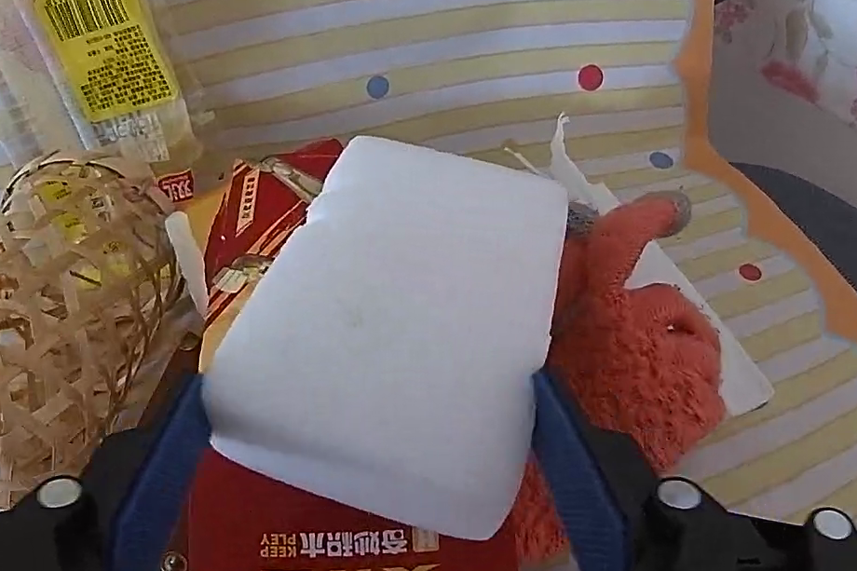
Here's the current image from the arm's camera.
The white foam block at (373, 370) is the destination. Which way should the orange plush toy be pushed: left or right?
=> left
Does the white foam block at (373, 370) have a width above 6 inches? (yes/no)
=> no
